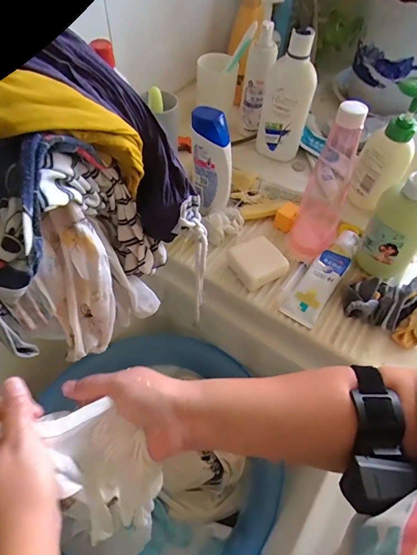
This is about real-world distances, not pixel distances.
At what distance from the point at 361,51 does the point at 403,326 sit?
21.65 inches

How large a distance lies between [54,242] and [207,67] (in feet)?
1.571

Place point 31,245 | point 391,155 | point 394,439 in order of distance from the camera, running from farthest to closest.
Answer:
1. point 391,155
2. point 394,439
3. point 31,245

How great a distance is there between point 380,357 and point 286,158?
37.3cm

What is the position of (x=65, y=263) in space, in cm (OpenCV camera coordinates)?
(-11.0, -1.1, 27.4)

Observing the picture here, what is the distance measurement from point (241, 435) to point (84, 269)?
0.613 feet

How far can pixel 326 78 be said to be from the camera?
74.8cm

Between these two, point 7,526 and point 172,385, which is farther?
point 172,385

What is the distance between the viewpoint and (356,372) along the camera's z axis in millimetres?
317

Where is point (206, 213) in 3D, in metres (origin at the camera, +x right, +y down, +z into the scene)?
(-0.003, -0.104, 0.580)

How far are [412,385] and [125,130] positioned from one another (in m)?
0.292

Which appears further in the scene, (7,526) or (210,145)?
(210,145)

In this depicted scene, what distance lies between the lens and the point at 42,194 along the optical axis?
19.8 centimetres

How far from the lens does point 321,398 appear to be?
0.954 ft

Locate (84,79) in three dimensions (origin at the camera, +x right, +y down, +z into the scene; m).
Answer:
(-0.079, -0.126, 0.227)

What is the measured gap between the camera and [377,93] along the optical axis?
2.342 ft

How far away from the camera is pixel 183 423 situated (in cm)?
29.6

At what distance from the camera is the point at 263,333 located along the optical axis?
1.653ft

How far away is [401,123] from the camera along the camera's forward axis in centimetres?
47.1

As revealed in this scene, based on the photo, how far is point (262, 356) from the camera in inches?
20.98

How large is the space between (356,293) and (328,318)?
0.048m

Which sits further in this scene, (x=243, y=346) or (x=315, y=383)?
(x=243, y=346)

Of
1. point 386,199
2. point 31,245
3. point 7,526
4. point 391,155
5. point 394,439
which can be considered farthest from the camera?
point 391,155
